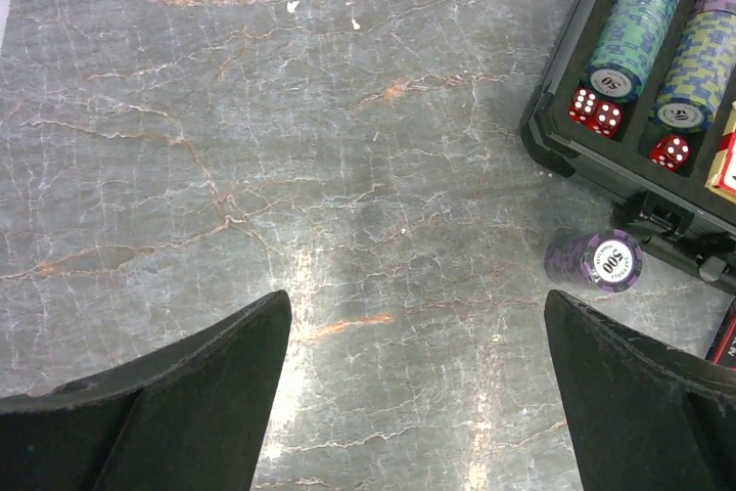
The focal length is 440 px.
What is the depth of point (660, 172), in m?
0.282
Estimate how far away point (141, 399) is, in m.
0.070
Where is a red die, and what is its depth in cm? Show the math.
Pixel: (670, 152)
Edge pixels: (657, 142), (684, 162)
Size in pixels = sqrt((684 - 657)^2 + (162 - 142)^2) = 34 px
Physical size: about 2.1 cm
Distance = focal length * physical size / size in pixels = 440 * 2.1 / 34 = 27.2 cm
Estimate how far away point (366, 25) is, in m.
0.329
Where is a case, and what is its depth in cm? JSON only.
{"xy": [682, 220], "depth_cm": 28.4}
